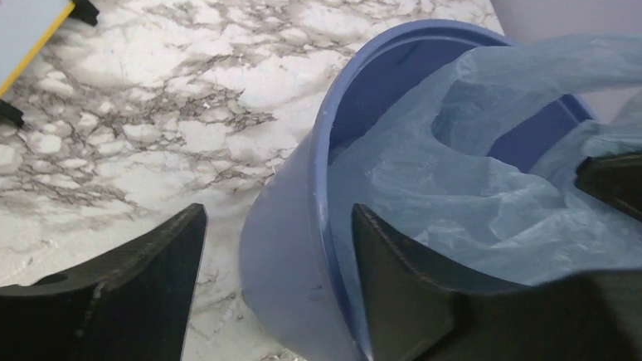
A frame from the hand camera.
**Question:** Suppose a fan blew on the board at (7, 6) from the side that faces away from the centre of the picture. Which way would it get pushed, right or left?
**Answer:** right

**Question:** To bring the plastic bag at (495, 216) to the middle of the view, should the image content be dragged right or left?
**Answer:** left

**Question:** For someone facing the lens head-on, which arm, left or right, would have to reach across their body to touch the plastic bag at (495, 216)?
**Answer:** right

